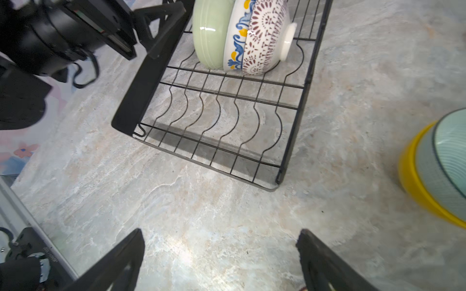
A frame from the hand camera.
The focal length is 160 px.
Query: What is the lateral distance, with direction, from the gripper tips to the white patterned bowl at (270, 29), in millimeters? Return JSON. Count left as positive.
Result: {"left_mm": -64}
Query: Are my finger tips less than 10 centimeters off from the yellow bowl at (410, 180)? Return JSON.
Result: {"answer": false}
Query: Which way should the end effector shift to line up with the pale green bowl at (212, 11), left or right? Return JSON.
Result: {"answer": "left"}
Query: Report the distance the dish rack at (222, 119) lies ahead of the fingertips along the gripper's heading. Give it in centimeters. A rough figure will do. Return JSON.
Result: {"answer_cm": 23}
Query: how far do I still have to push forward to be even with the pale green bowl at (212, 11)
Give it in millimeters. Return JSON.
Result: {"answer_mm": 231}
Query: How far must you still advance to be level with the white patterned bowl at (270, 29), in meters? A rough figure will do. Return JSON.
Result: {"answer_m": 0.21}
